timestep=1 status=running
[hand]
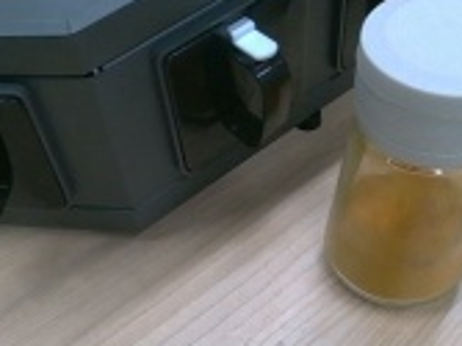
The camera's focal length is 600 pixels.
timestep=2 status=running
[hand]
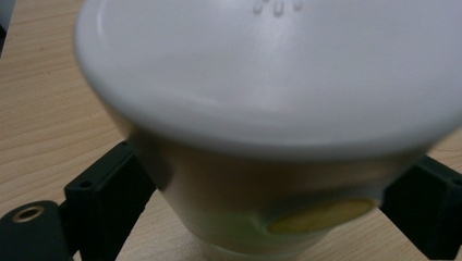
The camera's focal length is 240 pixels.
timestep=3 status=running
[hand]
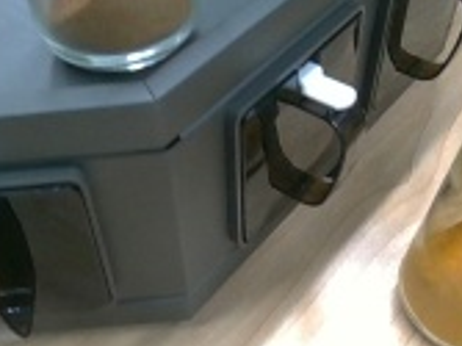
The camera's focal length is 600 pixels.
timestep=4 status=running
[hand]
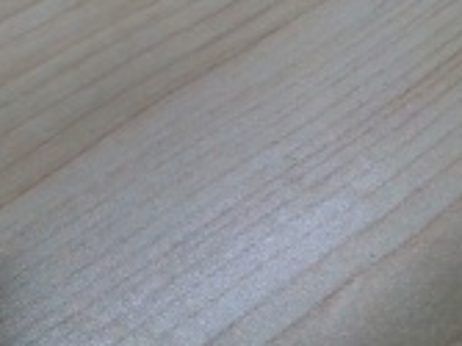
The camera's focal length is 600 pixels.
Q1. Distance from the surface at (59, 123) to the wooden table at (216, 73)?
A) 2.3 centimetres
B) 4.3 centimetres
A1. B

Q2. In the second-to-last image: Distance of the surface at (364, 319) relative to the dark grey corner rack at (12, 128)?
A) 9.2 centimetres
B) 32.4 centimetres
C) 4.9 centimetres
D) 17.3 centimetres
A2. D

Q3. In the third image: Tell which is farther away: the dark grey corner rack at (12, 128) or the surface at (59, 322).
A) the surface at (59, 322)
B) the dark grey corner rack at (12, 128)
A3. A

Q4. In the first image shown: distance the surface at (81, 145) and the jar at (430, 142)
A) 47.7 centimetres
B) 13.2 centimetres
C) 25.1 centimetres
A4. B

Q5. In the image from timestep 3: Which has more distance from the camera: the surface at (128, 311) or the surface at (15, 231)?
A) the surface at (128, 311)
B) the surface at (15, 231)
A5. A

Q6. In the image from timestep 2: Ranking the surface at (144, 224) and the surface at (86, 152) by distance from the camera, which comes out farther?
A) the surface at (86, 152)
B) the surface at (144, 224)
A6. A

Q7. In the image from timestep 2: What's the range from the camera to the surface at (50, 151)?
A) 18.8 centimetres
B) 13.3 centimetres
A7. A

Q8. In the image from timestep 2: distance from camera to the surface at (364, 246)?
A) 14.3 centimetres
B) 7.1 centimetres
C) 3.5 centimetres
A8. A

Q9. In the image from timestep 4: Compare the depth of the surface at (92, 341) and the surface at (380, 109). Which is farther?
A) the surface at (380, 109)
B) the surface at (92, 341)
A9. A

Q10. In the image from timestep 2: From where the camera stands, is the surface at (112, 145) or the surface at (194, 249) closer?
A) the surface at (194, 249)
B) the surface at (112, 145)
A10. A

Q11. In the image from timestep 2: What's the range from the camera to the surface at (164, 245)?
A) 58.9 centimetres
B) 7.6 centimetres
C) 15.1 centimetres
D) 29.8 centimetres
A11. C

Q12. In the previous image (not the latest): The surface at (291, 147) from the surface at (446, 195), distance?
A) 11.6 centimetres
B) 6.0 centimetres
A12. B

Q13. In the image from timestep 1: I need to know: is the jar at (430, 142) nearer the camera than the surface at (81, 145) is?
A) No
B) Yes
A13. B

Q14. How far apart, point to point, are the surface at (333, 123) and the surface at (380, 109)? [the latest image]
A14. 1.3 centimetres

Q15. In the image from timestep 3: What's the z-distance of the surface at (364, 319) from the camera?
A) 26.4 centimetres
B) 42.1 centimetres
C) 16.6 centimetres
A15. A

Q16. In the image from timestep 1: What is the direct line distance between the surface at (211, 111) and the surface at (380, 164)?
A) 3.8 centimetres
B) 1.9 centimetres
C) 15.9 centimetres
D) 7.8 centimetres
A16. D

